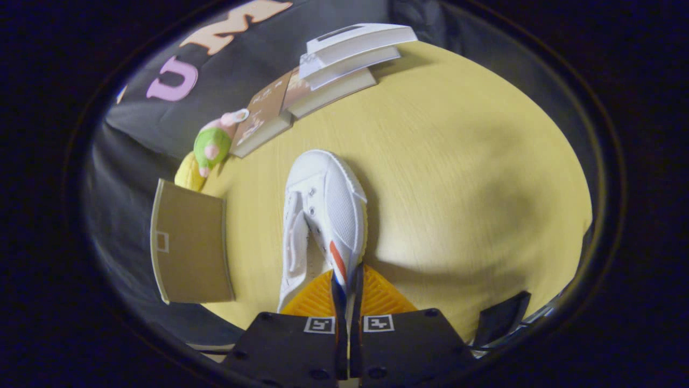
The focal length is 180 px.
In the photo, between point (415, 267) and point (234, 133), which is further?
point (234, 133)

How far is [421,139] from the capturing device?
186mm

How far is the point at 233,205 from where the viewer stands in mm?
328

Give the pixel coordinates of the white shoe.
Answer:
[323,215]

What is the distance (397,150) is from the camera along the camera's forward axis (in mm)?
197

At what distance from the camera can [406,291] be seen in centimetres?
15.3

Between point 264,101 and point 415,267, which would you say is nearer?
point 415,267

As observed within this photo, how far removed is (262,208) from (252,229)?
0.05 metres

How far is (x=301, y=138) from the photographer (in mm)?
272

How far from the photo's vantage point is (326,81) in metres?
0.23

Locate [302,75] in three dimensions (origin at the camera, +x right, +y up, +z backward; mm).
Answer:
(-77, 241, -215)

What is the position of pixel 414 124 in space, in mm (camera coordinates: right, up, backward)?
(83, 110, -194)

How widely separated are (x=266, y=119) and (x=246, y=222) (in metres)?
0.23

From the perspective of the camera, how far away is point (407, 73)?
210 mm

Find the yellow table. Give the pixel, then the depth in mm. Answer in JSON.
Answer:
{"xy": [457, 161], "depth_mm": 163}

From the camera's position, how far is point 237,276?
0.28 metres

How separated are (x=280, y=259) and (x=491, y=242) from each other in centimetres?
26.9

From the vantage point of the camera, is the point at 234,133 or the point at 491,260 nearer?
the point at 491,260

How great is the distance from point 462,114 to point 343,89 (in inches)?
7.58
